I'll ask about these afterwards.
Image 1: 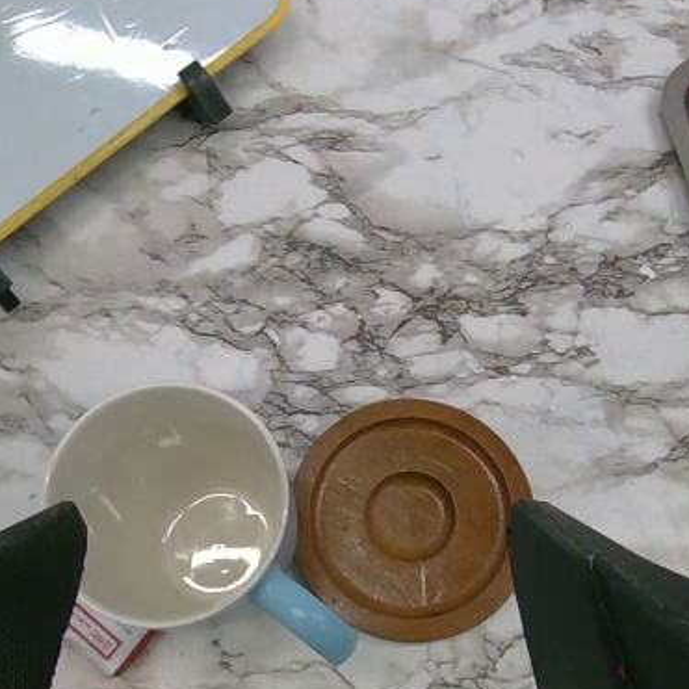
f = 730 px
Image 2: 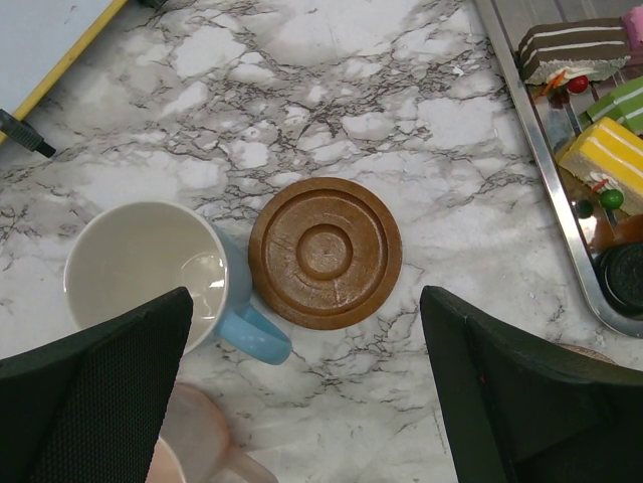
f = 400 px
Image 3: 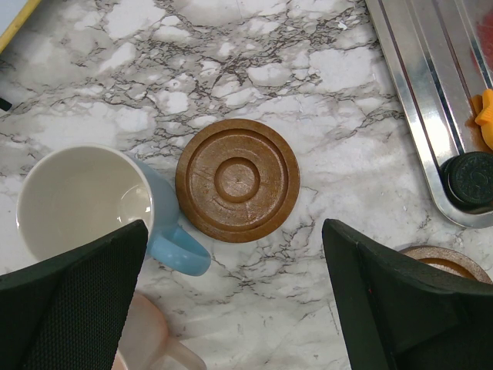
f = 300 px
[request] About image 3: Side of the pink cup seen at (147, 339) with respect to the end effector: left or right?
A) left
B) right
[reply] A
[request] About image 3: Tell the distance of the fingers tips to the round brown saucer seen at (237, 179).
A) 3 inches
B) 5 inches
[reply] B
